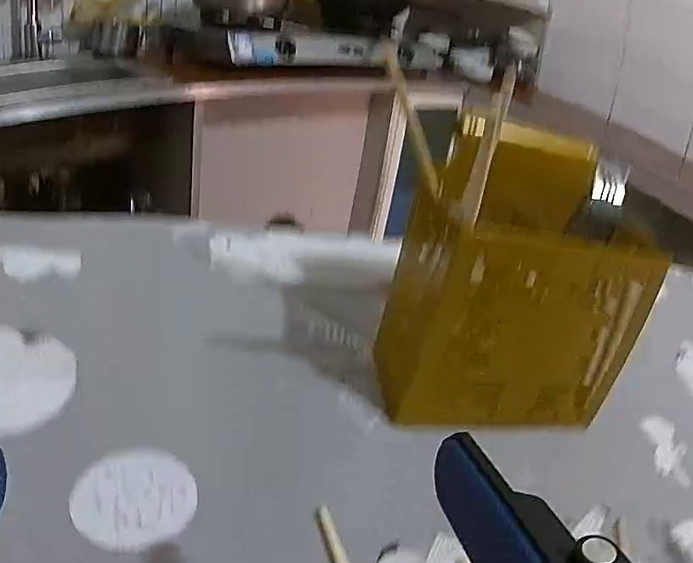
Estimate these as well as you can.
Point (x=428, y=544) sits 238 millimetres from the camera.
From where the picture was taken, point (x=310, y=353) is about 338 millimetres away.
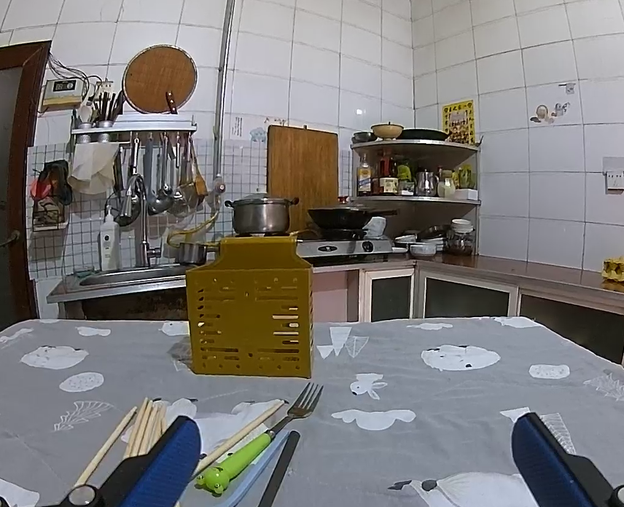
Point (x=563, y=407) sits 310 millimetres from the camera.
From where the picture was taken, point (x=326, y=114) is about 2122 millimetres away.
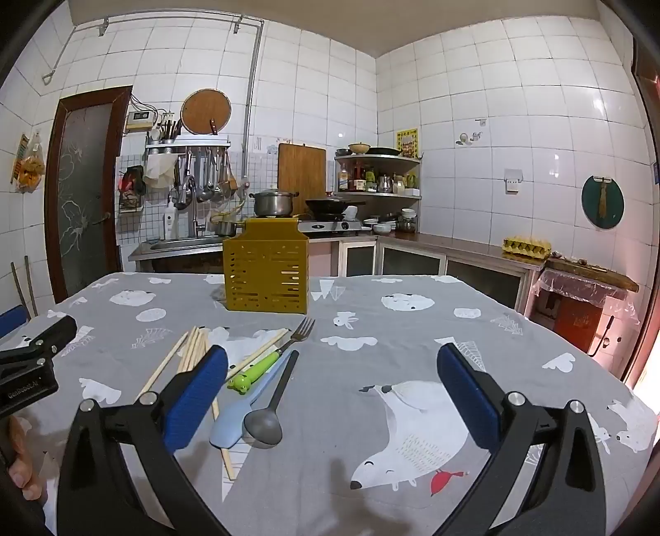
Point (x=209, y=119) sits 1399 millimetres from the camera.
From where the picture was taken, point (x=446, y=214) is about 1871 millimetres away.
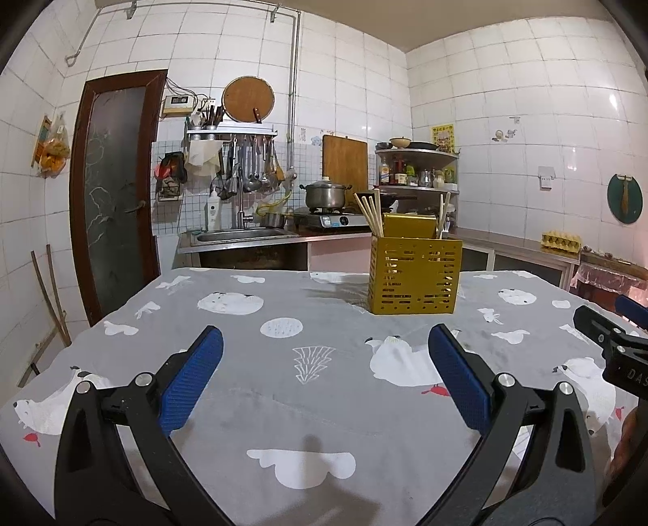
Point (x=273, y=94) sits 1482 millimetres from the camera.
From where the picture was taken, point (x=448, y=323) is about 357 millimetres away.
